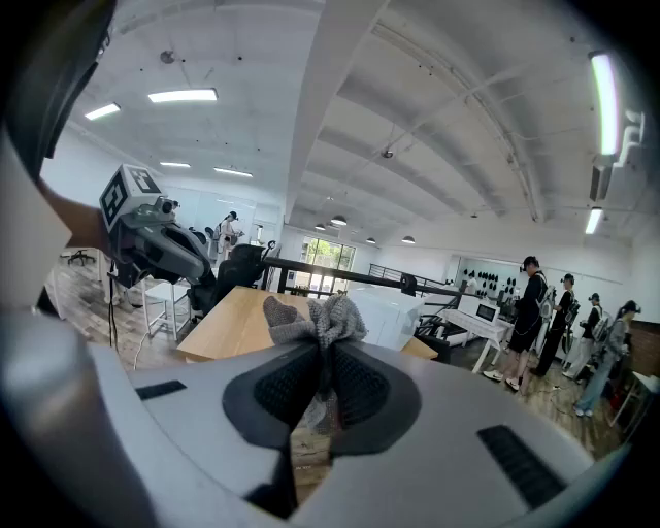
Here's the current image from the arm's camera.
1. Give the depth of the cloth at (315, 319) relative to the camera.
10.1 centimeters
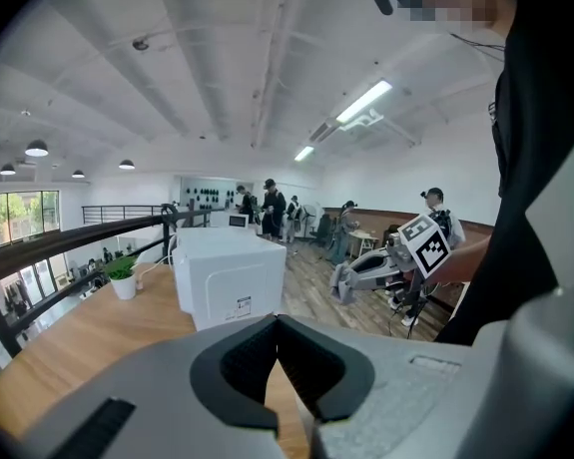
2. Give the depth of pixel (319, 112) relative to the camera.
296.8 centimeters
